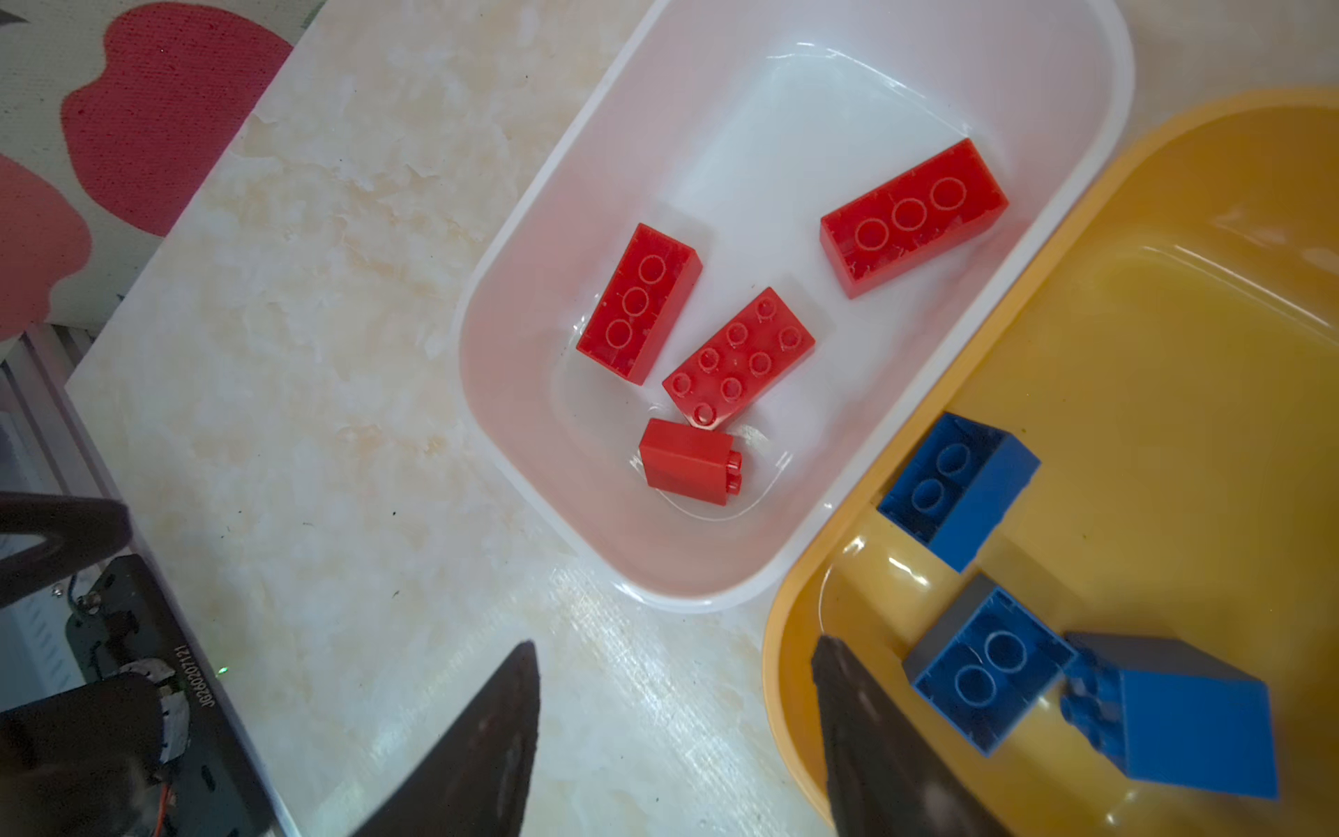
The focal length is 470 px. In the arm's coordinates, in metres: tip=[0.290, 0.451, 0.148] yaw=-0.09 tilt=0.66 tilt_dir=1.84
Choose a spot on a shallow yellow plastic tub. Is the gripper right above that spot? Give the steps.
Shallow yellow plastic tub: pixel (1151, 358)
Where the gripper would land: (721, 591)
Gap right in the image ≈ 0.162 m
Gap up in the image ≈ 0.077 m
Image right, in the arm's axes = (cos(yaw), sin(yaw)) = (cos(-0.09), sin(-0.09)) = (0.996, -0.090)
Image up, in the arm's axes = (-sin(yaw), cos(yaw)) = (0.090, 0.996)
Move = gap right · image right + gap up · image up = 0.162 · (0.996, -0.090) + 0.077 · (0.090, 0.996) = (0.168, 0.062) m
New position = tip + move = (0.290, 0.451) + (0.168, 0.062) = (0.458, 0.513) m
Distance to move = √(0.168² + 0.062²) = 0.179 m
Lined up (within 0.02 m)? 0.179 ≥ 0.02, so no
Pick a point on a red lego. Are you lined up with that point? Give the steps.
Red lego: pixel (936, 204)
Where the gripper would land: (721, 591)
Gap right in the image ≈ 0.084 m
Gap up in the image ≈ 0.136 m
Image right, in the arm's axes = (cos(yaw), sin(yaw)) = (cos(-0.09), sin(-0.09)) = (0.996, -0.090)
Image up, in the arm's axes = (-sin(yaw), cos(yaw)) = (0.090, 0.996)
Move = gap right · image right + gap up · image up = 0.084 · (0.996, -0.090) + 0.136 · (0.090, 0.996) = (0.096, 0.128) m
New position = tip + move = (0.290, 0.451) + (0.096, 0.128) = (0.386, 0.579) m
Distance to move = √(0.096² + 0.128²) = 0.160 m
Lined up (within 0.02 m)? 0.160 ≥ 0.02, so no
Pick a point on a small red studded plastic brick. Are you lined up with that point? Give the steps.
Small red studded plastic brick: pixel (657, 271)
Where the gripper would land: (721, 591)
Gap right in the image ≈ -0.034 m
Gap up in the image ≈ 0.125 m
Image right, in the arm's axes = (cos(yaw), sin(yaw)) = (cos(-0.09), sin(-0.09)) = (0.996, -0.090)
Image up, in the arm's axes = (-sin(yaw), cos(yaw)) = (0.090, 0.996)
Move = gap right · image right + gap up · image up = -0.034 · (0.996, -0.090) + 0.125 · (0.090, 0.996) = (-0.023, 0.128) m
New position = tip + move = (0.290, 0.451) + (-0.023, 0.128) = (0.267, 0.579) m
Distance to move = √((-0.023)² + 0.128²) = 0.130 m
Lined up (within 0.02 m)? 0.130 ≥ 0.02, so no
